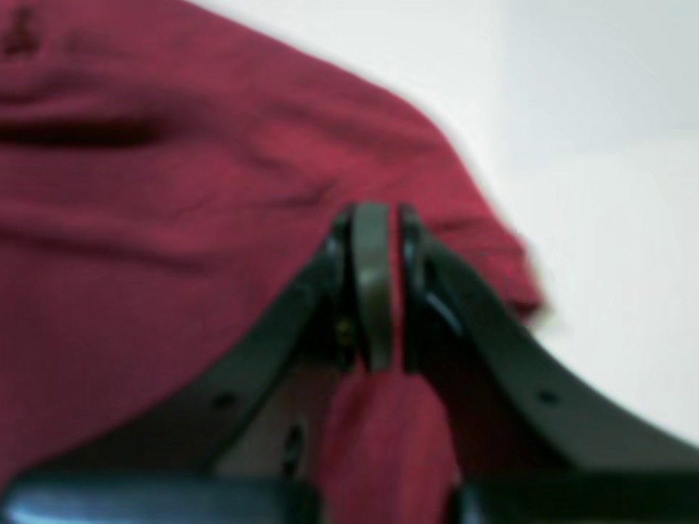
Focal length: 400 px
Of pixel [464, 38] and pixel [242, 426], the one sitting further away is pixel [464, 38].
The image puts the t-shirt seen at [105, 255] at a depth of 15.7 cm.
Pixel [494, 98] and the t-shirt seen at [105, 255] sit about 17.3 cm from each other.
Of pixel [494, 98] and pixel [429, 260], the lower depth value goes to pixel [429, 260].
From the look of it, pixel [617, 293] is 15.1 cm from the camera.
